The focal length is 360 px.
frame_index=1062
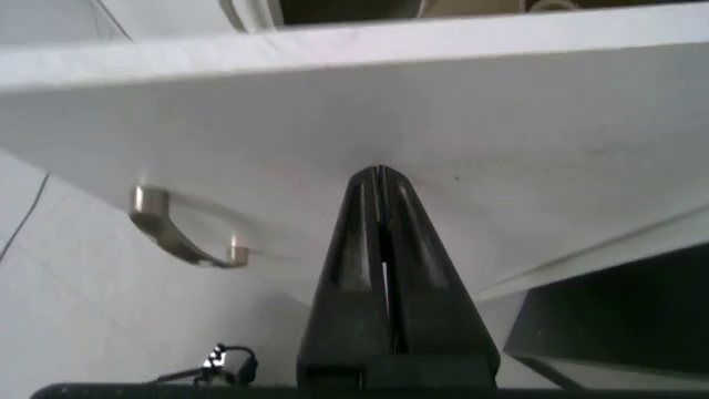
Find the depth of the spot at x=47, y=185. approx. 0.933 meters
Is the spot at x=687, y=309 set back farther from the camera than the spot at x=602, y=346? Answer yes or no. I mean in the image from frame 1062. no
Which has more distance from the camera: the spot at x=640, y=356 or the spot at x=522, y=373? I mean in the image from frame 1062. the spot at x=522, y=373
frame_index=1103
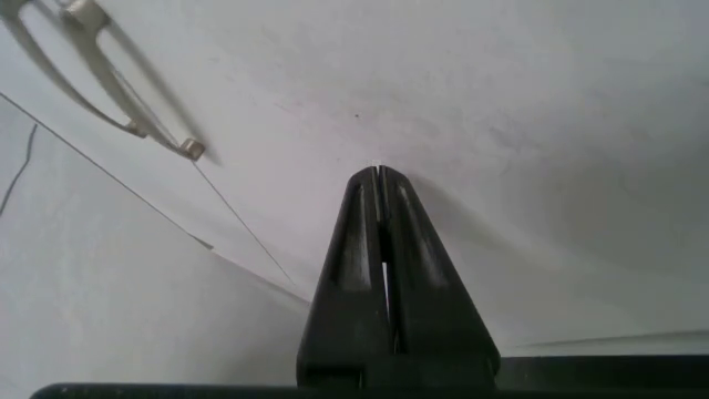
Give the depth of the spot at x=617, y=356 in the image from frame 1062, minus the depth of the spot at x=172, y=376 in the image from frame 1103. -0.235 meters
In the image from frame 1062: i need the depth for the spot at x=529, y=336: approx. 0.750 meters
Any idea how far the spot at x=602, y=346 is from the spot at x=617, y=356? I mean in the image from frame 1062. approx. 0.042 meters
